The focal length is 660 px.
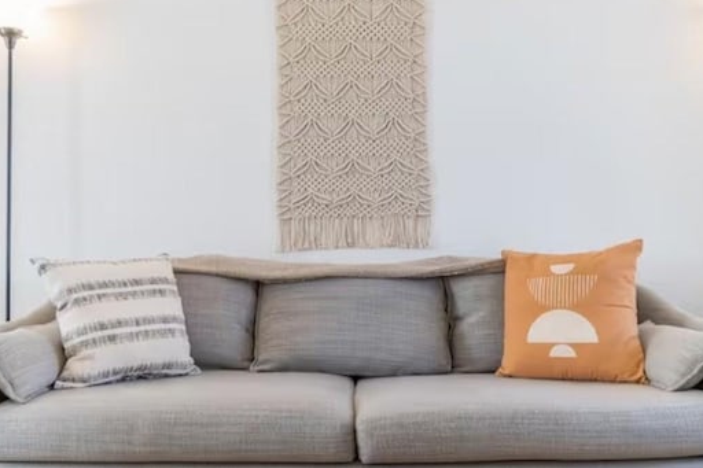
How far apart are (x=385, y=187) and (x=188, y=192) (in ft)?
2.67

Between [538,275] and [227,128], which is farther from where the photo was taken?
[227,128]

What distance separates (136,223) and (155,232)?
0.29 feet

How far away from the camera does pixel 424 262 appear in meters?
2.49

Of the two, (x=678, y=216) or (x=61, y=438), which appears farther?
(x=678, y=216)

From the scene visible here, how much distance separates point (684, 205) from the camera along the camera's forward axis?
2700mm

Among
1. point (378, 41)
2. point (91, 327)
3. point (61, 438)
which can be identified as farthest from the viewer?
point (378, 41)

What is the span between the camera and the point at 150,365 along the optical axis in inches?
81.3

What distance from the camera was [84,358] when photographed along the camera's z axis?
2.00 meters

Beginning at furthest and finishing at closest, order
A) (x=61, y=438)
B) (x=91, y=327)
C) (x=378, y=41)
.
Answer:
(x=378, y=41), (x=91, y=327), (x=61, y=438)

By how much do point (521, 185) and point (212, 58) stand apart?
1386mm

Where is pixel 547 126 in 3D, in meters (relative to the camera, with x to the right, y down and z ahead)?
(0.81, -0.44, 2.71)

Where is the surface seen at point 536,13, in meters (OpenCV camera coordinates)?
(0.76, -0.91, 2.70)

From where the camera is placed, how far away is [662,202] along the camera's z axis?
270cm

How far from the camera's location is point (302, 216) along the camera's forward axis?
2.71 metres

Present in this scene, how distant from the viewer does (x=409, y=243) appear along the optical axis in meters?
2.70

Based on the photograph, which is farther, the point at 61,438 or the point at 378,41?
the point at 378,41

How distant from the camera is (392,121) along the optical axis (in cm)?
270

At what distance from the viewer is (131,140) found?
2.73 meters

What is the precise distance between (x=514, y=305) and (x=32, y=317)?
1.61m

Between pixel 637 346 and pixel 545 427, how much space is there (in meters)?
0.54

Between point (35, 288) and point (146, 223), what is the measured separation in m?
0.54

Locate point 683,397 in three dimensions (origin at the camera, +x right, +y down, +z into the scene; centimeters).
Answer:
(92, 45, 184)
